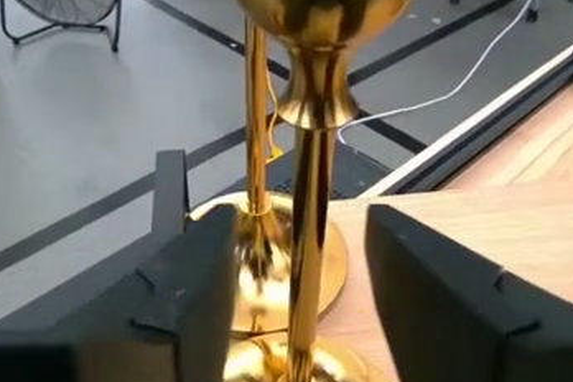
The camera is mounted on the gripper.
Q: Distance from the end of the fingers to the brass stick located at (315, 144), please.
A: About 3.6 centimetres.
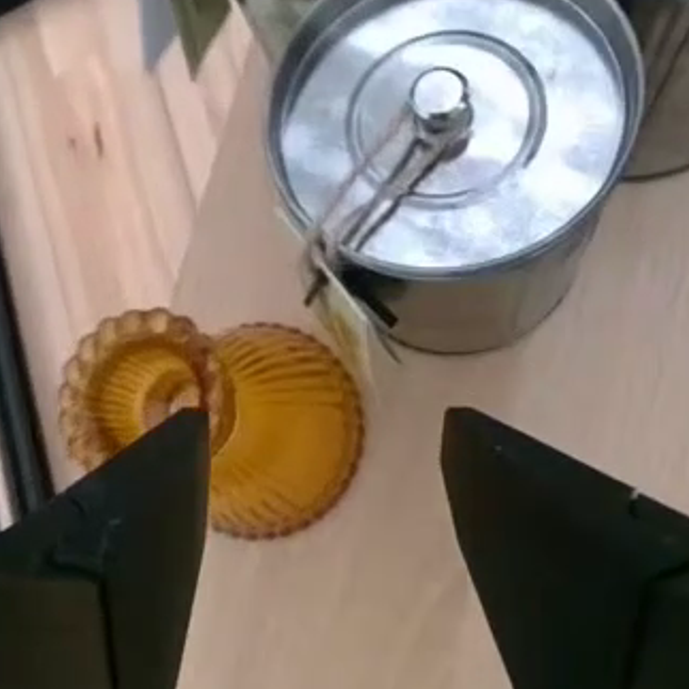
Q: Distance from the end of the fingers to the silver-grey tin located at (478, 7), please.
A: About 10.0 centimetres.
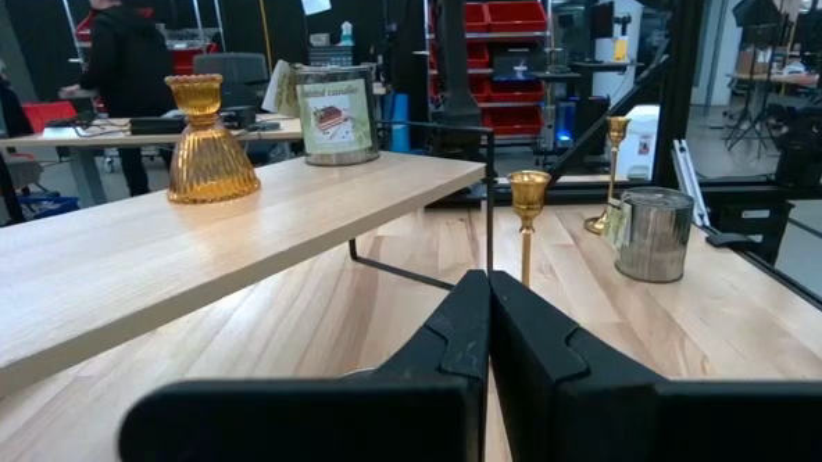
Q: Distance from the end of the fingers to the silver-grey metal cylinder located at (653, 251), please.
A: About 44.4 centimetres.
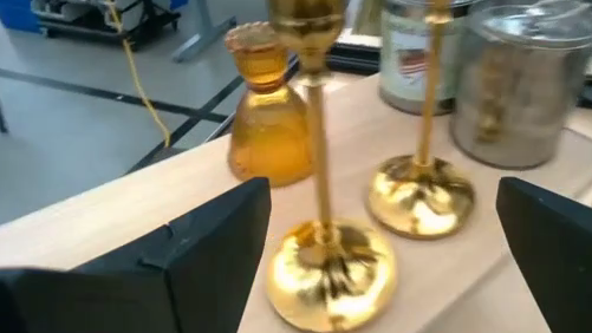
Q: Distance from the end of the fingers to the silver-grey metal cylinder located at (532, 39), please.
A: About 15.0 centimetres.
